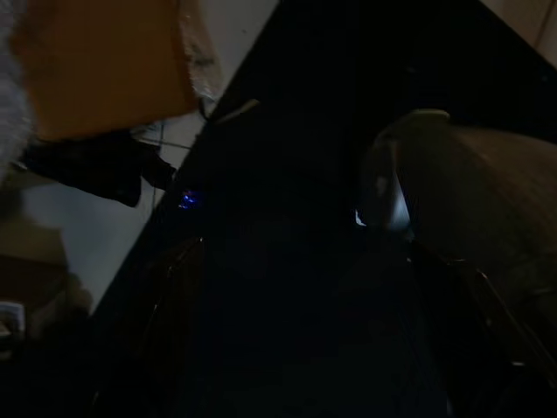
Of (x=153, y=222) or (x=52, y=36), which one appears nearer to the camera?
(x=52, y=36)

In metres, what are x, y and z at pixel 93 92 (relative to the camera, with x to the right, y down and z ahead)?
(-0.192, -0.121, 0.369)

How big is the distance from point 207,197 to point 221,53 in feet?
0.79

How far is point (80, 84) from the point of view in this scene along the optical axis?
13.93 inches

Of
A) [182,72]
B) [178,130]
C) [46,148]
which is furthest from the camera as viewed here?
[178,130]

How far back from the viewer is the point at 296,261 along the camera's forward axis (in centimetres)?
67.1

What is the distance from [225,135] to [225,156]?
0.04m

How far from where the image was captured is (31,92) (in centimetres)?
30.4

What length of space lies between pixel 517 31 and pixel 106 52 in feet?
2.07

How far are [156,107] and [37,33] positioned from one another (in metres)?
0.16

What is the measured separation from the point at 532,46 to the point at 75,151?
0.70m

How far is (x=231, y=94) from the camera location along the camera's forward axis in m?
0.59

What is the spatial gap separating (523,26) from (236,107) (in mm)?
495

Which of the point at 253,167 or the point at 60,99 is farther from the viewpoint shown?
the point at 253,167

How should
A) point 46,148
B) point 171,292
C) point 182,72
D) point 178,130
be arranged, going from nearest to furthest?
1. point 171,292
2. point 46,148
3. point 182,72
4. point 178,130

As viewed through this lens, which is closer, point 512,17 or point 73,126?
point 73,126

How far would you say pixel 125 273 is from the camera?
702 mm

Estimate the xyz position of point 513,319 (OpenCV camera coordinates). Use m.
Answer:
(0.046, 0.022, 0.070)

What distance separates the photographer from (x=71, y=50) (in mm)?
342

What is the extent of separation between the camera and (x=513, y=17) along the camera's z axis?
0.59 meters

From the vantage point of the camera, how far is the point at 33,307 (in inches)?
24.90

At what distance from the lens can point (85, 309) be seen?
734 mm

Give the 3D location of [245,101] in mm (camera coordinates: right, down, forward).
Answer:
(-56, -179, 597)
